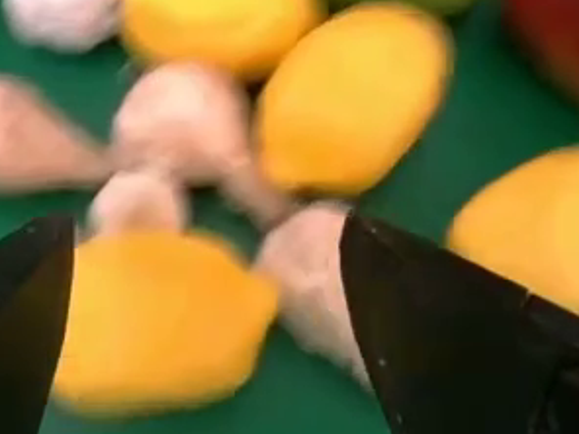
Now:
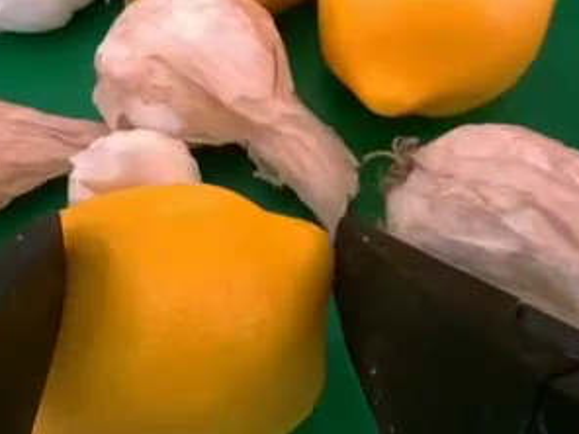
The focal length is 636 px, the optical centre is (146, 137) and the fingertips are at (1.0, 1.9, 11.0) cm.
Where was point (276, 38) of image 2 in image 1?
[240, 116]
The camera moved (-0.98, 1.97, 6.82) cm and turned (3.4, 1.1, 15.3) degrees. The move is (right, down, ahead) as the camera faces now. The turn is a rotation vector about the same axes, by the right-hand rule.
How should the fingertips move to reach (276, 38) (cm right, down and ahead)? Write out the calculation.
In image 1: (240, 116)
Lens distortion: small
Corrected for the turn = (240, 116) rotated by (-3.4, -1.1, -15.3) degrees = (224, 131)
Parallax in y = 131 - 38 = 93 px
Pixels from centre = 131 - 137 = -6 px
Depth = (focal length * move down - pixels from centre * move ahead) / parallax = (636 * 1.97 - (-6) * 6.82) / 93 = (1252.92 - (-40.92)) / 93 = 1293.84 / 93 = 13.9 cm
Right of the camera = (x - centre x) * depth / focal length = (276 - 146) * 13.9 / 636 = 2.8 cm
Down from the camera = (y - centre y) * depth / focal length = (38 - 137) * 13.9 / 636 = -2.2 cm
From the fingertips = (right, down, depth) - fingertips = (2.8, -2.2, 13.9) - (1.0, 1.9, 11.0) = (1.8, -4.1, 2.9) cm
Would the fingertips close on that exact spot? no
